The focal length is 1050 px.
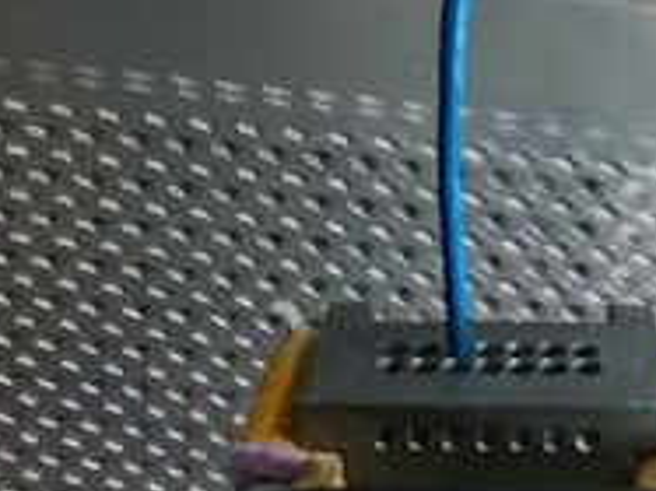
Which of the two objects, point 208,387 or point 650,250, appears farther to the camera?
point 208,387

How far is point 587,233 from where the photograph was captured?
0.462m

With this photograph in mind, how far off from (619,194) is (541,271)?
5.0 centimetres

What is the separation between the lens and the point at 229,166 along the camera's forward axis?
0.474 meters

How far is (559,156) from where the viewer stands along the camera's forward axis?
17.78 inches

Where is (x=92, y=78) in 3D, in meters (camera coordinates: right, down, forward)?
(-0.099, -0.072, 0.471)

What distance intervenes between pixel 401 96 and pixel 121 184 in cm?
13.1

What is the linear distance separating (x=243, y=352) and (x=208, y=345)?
1.6 cm

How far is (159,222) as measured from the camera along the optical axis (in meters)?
0.488

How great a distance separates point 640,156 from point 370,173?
11.9cm

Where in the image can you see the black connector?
(485, 377)

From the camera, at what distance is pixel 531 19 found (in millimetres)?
434

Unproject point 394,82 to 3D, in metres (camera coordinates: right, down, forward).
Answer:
(0.028, -0.070, 0.452)

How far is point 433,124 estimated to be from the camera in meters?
0.455

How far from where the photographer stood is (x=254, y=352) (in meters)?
0.502

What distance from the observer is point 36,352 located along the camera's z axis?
51.8cm

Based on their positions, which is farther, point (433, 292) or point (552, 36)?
point (433, 292)

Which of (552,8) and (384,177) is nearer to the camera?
(552,8)
